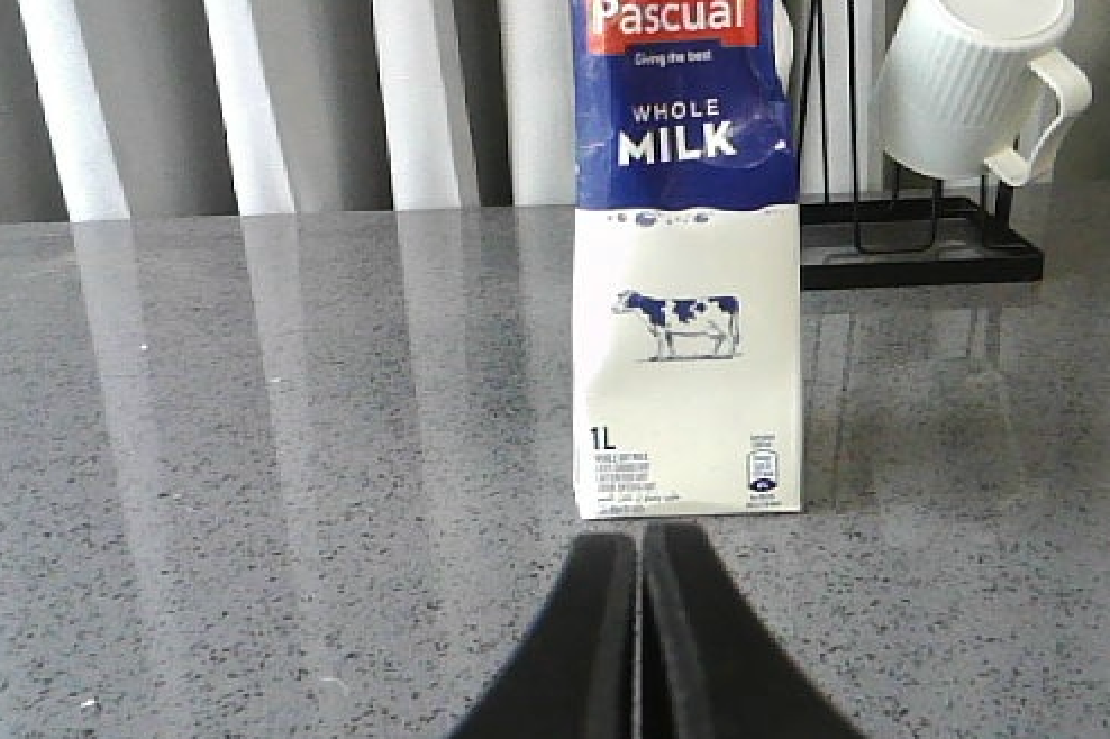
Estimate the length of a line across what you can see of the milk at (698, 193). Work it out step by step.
Real span: about 6.4 cm
Edge pixels: (577, 195), (797, 193)
Span in the image = sqrt((797 - 577)^2 + (195 - 193)^2) = 220 px
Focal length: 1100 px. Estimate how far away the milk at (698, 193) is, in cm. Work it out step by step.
Depth = focal length * real span / span in the image = 1100 * 6.4 / 220 = 32.0 cm
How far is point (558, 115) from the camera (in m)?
0.73
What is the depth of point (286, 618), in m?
0.32
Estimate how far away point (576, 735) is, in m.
0.07
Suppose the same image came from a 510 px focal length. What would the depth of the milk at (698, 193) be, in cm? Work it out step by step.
Depth = focal length * real span / span in the image = 510 * 6.4 / 220 = 14.8 cm
